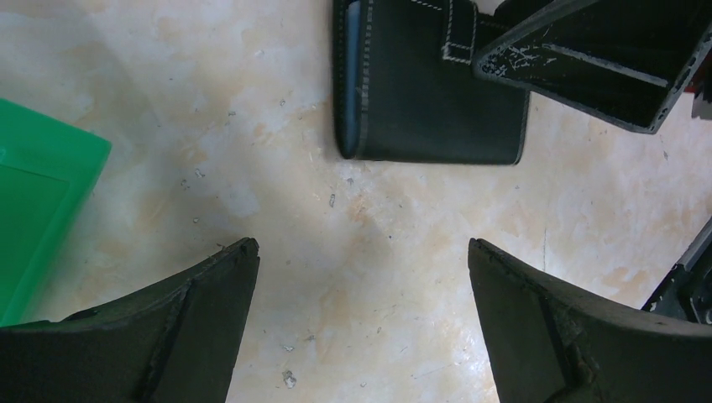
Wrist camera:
<question>If a curtain were drawn across the photo starting from the left edge, would the green bin seen at <34, 193> be hidden before the centre is?</question>
<answer>yes</answer>
<question>To move the green bin seen at <34, 193> off the picture by the shortest route, should it be slid right or left?</question>
<answer>left</answer>
